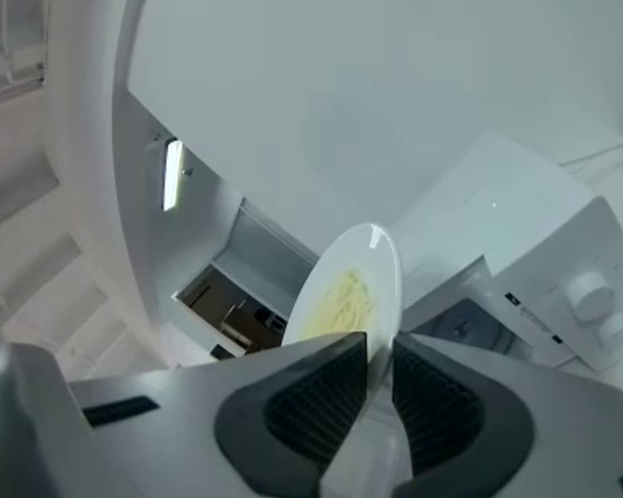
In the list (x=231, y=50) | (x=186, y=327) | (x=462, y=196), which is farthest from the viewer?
(x=186, y=327)

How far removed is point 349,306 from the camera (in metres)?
0.15

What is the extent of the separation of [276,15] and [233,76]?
0.20m

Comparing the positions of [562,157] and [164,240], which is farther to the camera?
[164,240]

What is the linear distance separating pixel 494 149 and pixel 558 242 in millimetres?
234

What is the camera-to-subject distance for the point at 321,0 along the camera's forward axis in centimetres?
36.7

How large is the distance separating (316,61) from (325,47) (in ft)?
0.13

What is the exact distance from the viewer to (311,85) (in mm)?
498

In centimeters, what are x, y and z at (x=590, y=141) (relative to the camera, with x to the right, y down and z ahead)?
(56.6, -21.6, 25.5)

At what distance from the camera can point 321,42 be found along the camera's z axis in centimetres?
42.6

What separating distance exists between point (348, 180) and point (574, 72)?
0.58 meters

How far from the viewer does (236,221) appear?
4.20 meters

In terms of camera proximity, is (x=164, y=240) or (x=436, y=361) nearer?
(x=436, y=361)

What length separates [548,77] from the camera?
0.24 meters

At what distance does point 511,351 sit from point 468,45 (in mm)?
554

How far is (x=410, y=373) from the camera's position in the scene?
9.2 cm

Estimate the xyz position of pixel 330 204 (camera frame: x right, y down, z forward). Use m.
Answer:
(0.052, -0.127, 0.685)

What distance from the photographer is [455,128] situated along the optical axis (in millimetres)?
405

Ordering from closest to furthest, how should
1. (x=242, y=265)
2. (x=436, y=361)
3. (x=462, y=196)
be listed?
1. (x=436, y=361)
2. (x=462, y=196)
3. (x=242, y=265)

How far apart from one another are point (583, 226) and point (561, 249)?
2.2 cm

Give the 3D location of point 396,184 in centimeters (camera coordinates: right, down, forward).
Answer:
(20.4, -15.8, 55.4)

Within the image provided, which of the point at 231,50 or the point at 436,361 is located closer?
the point at 436,361

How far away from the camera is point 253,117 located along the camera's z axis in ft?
2.05
